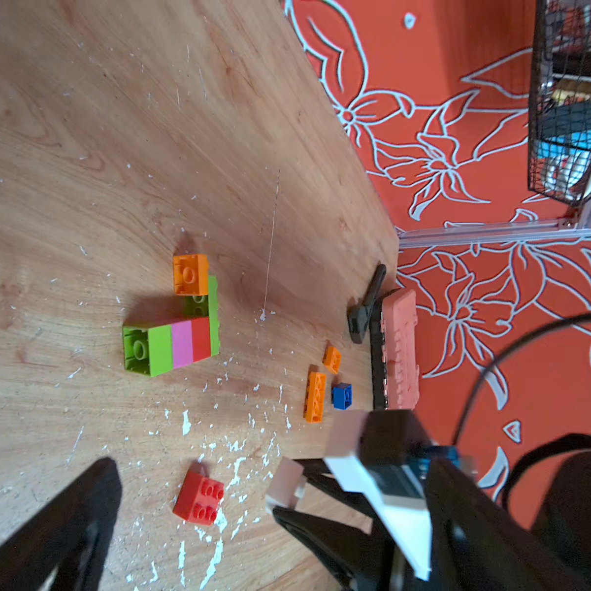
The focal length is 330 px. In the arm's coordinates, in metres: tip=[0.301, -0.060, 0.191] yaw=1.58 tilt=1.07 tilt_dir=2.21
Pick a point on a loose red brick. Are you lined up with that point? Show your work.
Loose red brick: pixel (200, 497)
Where the gripper would land if it went straight down: (21, 393)
Error right in the picture: about 0.128 m
Error up in the picture: about -0.103 m
Picture right, in the arm's axes = (cos(yaw), sin(yaw)) = (cos(1.58), sin(1.58)) = (-0.009, 1.000)
Picture up, in the arm's axes = (-sin(yaw), cos(yaw)) = (-1.000, -0.009)
Move = error right * picture right + error up * picture up = 0.128 * (-0.009, 1.000) + (-0.103) * (-1.000, -0.009) = (0.102, 0.129) m
New position = tip + move = (0.301, -0.060) + (0.102, 0.129) = (0.403, 0.069) m
Distance to move = sqrt(0.102^2 + 0.129^2) = 0.164 m
Lined up (within 0.02 m)? 0.164 >= 0.02, so no
